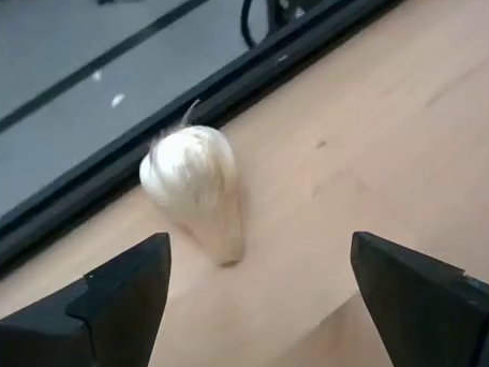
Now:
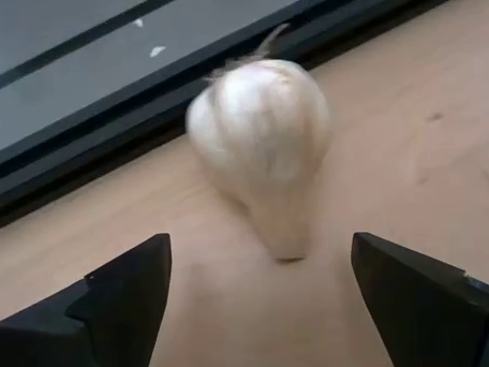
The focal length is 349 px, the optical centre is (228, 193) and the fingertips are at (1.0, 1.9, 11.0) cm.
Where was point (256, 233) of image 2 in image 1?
[201, 247]
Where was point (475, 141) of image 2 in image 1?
[350, 158]
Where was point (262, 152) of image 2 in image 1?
[190, 192]
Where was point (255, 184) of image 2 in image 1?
[191, 214]
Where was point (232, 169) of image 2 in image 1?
[174, 205]
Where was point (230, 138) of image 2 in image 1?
[168, 185]
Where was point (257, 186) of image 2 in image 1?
[193, 215]
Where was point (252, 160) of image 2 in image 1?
[185, 198]
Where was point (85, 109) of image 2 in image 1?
[59, 179]
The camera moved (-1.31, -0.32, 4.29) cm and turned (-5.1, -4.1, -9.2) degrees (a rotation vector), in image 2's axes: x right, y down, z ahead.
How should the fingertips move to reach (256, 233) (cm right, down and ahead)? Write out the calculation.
In image 1: (201, 247)
Lens distortion: small
With the camera's turn undone = (201, 247) rotated by (5.1, 4.1, 9.2) degrees = (220, 213)
Shift in x = 220 - 256 = -36 px
Pixels from centre = 220 - 228 = -8 px
Depth = (focal length · move right - pixels from centre · move ahead) / shift = (349 · (-1.31) - (-8) · 4.29) / (-36) = (-457.19 - (-34.32)) / (-36) = -422.87 / (-36) = 11.7 cm
Right of the camera = (x - centre x) · depth / focal length = (256 - 228) · 11.7 / 349 = 0.9 cm
Down from the camera = (y - centre y) · depth / focal length = (233 - 193) · 11.7 / 349 = 1.3 cm
From the fingertips = (right, down, depth) - fingertips = (0.9, 1.3, 11.7) - (1.0, 1.9, 11.0) = (-0.1, -0.6, 0.7) cm
Is that point where the fingertips would close? maybe
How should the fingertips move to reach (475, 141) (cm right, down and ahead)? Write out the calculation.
In image 1: (350, 158)
Lens distortion: small
With the camera's turn undone = (350, 158) rotated by (5.1, 4.1, 9.2) degrees = (387, 148)
Shift in x = 387 - 475 = -88 px
Pixels from centre = 387 - 228 = 159 px
Depth = (focal length · move right - pixels from centre · move ahead) / shift = (349 · (-1.31) - 159 · 4.29) / (-88) = (-457.19 - 682.11) / (-88) = -1139.3 / (-88) = 12.9 cm
Right of the camera = (x - centre x) · depth / focal length = (475 - 228) · 12.9 / 349 = 9.1 cm
Down from the camera = (y - centre y) · depth / focal length = (141 - 193) · 12.9 / 349 = -1.9 cm
From the fingertips = (right, down, depth) - fingertips = (9.1, -1.9, 12.9) - (1.0, 1.9, 11.0) = (8.1, -3.8, 1.9) cm
Is that point where the fingertips would close? no
